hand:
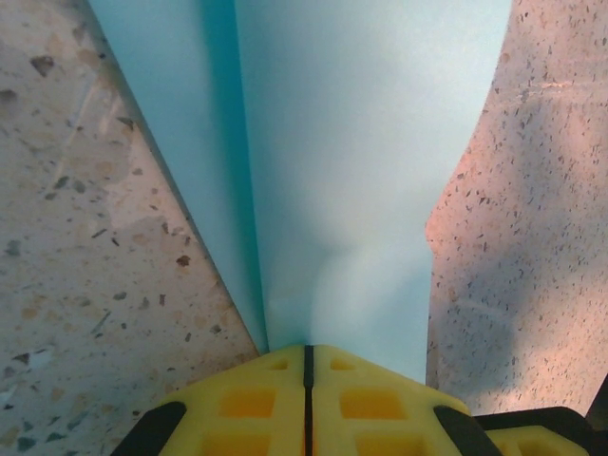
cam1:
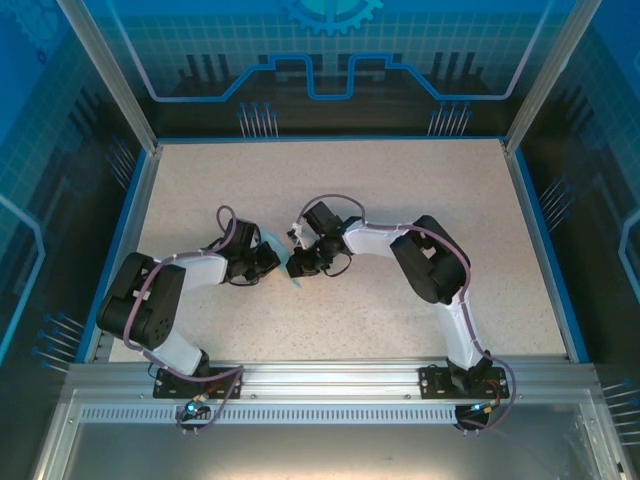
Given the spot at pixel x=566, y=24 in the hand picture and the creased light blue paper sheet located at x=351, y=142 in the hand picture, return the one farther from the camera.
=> The spot at pixel x=566, y=24 in the hand picture.
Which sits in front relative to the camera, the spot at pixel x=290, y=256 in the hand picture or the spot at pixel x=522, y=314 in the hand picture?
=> The spot at pixel x=290, y=256 in the hand picture.
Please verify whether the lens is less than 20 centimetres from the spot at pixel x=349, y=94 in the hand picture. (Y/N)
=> Y.
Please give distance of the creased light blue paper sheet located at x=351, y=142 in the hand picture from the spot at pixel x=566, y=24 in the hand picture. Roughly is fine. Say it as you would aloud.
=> Eleven centimetres.
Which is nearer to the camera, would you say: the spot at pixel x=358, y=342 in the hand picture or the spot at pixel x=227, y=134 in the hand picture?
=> The spot at pixel x=227, y=134 in the hand picture.
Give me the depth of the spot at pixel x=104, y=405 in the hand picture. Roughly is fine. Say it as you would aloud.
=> Seven centimetres.
